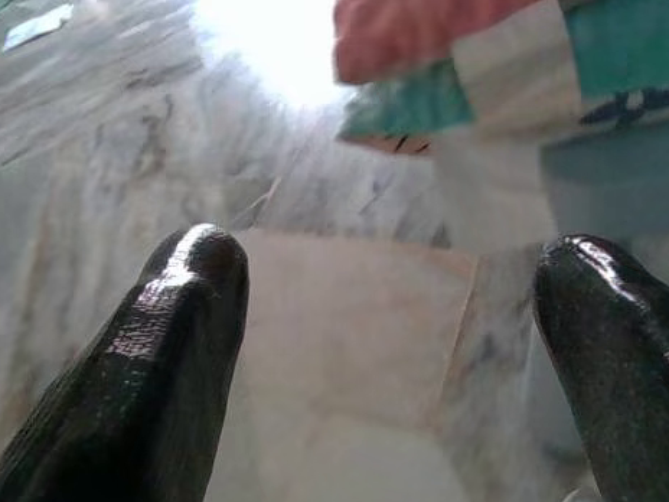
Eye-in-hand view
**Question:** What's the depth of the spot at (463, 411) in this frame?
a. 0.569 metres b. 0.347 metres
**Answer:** a

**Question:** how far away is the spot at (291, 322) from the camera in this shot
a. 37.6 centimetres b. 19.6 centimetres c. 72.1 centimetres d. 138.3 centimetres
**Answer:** c

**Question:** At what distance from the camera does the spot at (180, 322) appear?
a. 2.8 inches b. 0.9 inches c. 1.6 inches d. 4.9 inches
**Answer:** a

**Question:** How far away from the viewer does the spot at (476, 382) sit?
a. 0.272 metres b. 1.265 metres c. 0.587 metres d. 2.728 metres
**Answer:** c

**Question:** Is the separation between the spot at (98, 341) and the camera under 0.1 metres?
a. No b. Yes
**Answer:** b

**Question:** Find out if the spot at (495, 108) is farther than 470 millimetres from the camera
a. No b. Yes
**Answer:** a

